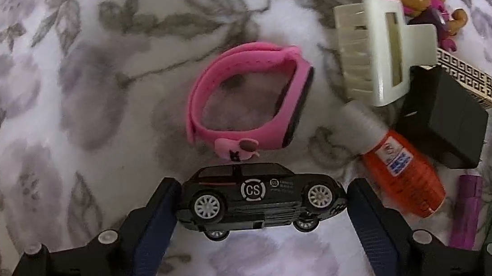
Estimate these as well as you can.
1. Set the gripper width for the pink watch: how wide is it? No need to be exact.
approximately 51 mm
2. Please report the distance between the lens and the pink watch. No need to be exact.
approximately 134 mm
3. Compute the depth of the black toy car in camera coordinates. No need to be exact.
approximately 103 mm
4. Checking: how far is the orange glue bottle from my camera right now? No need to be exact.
approximately 122 mm
